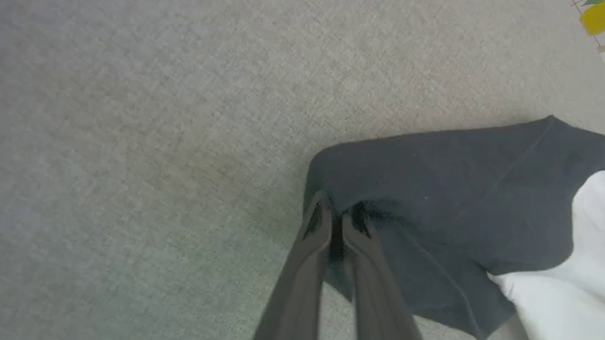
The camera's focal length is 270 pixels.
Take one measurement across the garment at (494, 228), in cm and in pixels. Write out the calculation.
Actual size ~ 14.6 cm
Edges: (492, 331), (497, 127)
Apparent size = sqrt((497 - 492)**2 + (331 - 127)**2) = 204 px
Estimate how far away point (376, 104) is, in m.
0.174
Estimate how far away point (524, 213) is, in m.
0.195
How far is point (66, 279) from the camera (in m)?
0.117
